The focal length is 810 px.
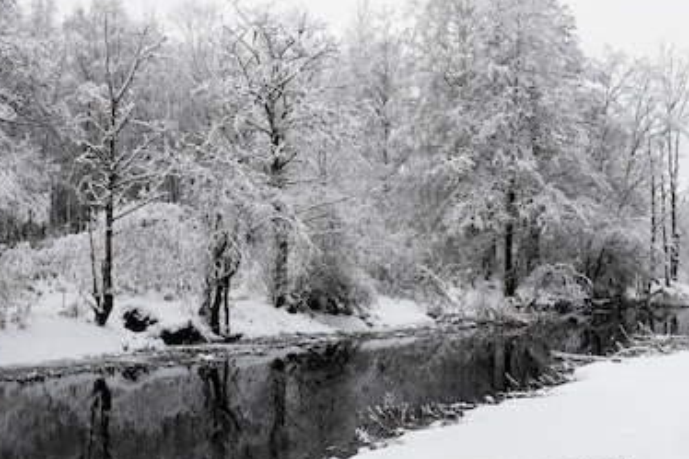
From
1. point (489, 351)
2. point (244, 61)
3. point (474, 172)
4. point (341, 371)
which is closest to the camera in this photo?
point (341, 371)

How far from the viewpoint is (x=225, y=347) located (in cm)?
1962

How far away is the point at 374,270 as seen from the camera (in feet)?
90.1

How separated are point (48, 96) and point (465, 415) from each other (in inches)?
486

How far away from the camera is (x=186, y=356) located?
1827 cm

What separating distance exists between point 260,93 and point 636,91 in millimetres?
19178

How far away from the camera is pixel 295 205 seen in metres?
22.3

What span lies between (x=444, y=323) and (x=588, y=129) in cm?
1111

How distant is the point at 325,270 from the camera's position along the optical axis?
22953mm

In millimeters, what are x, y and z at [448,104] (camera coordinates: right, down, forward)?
(3836, -4620, 29558)

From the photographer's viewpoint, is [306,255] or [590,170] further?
[590,170]

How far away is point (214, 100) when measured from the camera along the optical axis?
24614 mm

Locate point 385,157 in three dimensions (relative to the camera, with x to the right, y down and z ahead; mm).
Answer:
(1905, -3284, 36988)

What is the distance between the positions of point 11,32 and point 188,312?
7551 millimetres

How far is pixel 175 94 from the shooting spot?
43.6 metres

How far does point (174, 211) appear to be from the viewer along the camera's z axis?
20.4 m

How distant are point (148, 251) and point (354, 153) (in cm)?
714

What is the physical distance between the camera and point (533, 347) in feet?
66.8

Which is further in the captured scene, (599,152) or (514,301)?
(599,152)

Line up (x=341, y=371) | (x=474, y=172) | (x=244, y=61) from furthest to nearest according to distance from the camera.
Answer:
(x=474, y=172) > (x=244, y=61) > (x=341, y=371)

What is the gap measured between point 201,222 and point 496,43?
1426 cm

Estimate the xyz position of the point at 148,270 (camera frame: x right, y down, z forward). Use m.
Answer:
(-4.86, 0.99, 21.01)
